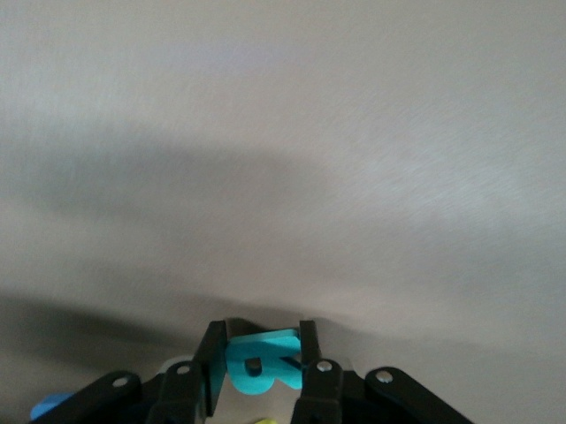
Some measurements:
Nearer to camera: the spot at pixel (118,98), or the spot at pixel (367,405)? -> The spot at pixel (367,405) is in front.
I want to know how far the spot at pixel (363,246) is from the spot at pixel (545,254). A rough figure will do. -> It's about 9 cm.
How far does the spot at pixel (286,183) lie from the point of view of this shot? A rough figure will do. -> It's 16 cm away.
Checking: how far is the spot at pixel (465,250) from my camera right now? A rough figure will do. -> Roughly 16 cm from the viewpoint.
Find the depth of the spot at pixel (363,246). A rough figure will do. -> Roughly 16 cm from the viewpoint.
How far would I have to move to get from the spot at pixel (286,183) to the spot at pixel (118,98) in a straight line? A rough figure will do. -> Around 9 cm, point to point.
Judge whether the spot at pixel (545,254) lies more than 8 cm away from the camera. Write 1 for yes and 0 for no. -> 1
